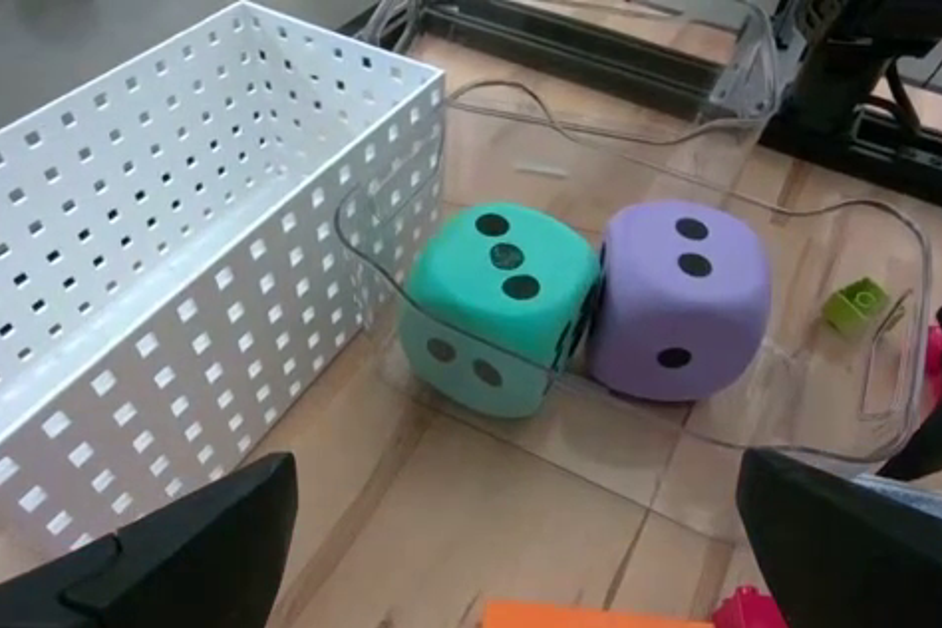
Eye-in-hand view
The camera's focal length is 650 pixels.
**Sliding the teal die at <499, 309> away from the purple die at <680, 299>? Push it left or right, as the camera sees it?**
left

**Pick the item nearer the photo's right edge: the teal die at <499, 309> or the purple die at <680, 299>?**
the purple die

